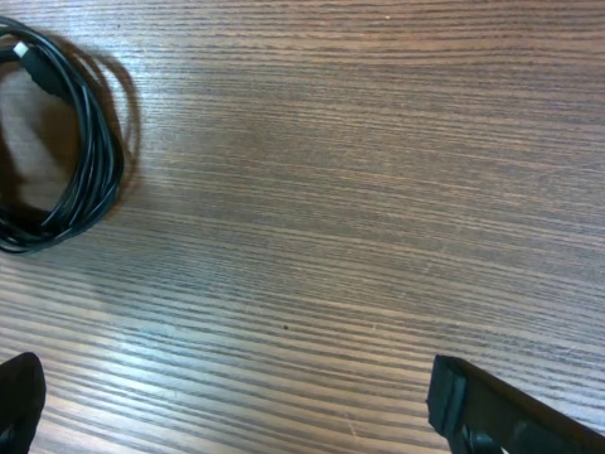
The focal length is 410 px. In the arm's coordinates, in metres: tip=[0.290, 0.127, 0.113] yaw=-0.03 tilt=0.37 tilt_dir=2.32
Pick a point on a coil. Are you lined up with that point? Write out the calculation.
Coil: at (101, 150)
Going straight down, the gripper lands at: (307, 254)
Error right in the image ≈ -0.118 m
Error up in the image ≈ 0.053 m
Image right, in the arm's axes = (cos(yaw), sin(yaw)) = (cos(-0.03), sin(-0.03)) = (1.000, -0.030)
Image up, in the arm's axes = (-sin(yaw), cos(yaw)) = (0.030, 1.000)
Move = error right * image right + error up * image up = -0.118 * (1.000, -0.030) + 0.053 * (0.030, 1.000) = (-0.116, 0.057) m
Goal = tip + move = (0.290, 0.127) + (-0.116, 0.057) = (0.174, 0.184) m
Length of the move = sqrt((-0.116)^2 + 0.057^2) = 0.129 m
Lined up (within 0.02 m)? 0.129 >= 0.02, so no
